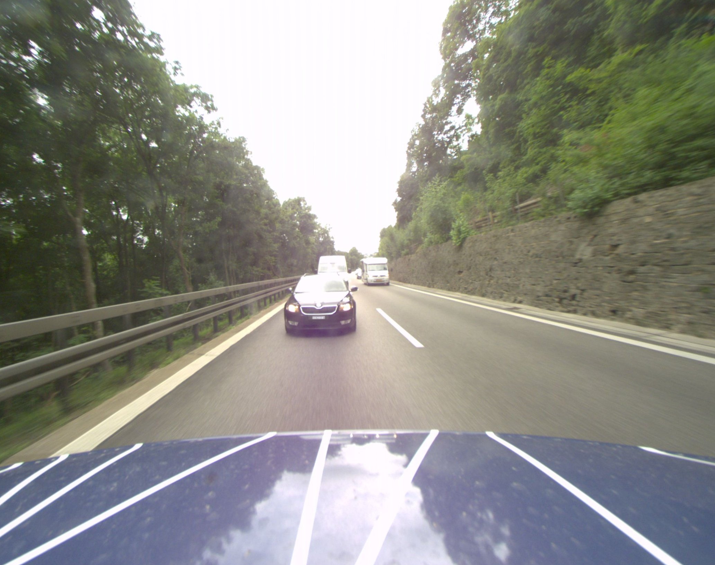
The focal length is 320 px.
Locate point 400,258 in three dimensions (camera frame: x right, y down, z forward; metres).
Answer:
(4.70, -2.76, 36.68)

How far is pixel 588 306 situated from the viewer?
8.95 metres

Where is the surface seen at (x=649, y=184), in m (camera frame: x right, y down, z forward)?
(6.85, -2.33, 8.12)

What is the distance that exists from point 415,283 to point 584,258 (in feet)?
57.6

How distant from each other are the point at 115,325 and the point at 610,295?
1063 cm

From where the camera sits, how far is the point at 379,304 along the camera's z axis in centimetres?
1445

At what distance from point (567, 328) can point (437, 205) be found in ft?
44.4

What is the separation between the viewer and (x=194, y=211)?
2020cm

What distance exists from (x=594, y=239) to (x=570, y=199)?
1378 millimetres

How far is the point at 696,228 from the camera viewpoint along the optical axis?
6846 mm

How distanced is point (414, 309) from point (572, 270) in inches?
200

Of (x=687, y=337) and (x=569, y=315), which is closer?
(x=687, y=337)

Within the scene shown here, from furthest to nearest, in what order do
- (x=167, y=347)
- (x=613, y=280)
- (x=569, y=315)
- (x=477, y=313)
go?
(x=477, y=313) → (x=569, y=315) → (x=613, y=280) → (x=167, y=347)

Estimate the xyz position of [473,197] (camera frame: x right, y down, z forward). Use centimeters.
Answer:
(1044, -777, 2979)

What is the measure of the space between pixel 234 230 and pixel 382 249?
2867 cm

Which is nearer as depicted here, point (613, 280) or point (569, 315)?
point (613, 280)

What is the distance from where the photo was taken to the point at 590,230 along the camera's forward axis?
943cm

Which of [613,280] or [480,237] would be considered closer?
[613,280]

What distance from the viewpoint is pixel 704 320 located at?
252 inches

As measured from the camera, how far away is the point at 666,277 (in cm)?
721

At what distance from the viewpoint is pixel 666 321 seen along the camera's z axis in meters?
7.01

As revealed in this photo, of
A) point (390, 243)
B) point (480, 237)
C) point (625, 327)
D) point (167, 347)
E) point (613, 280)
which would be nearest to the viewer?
point (167, 347)

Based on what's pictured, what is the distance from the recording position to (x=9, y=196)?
919 centimetres
